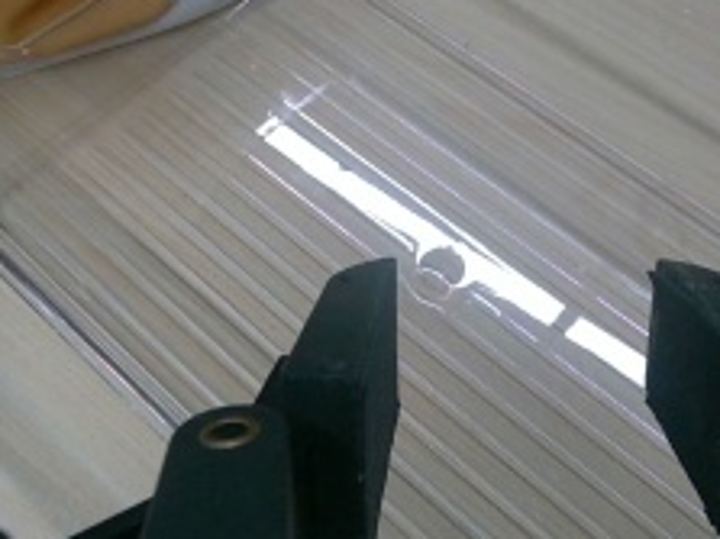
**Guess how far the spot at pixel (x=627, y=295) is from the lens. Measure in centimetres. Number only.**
20.3

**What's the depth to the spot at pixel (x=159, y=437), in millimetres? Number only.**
200

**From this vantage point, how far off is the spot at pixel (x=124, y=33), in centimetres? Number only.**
26.1

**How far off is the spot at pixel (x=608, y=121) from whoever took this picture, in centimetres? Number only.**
23.3

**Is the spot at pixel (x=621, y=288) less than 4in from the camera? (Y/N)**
N

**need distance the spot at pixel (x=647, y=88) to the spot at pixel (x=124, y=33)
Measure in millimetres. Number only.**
186

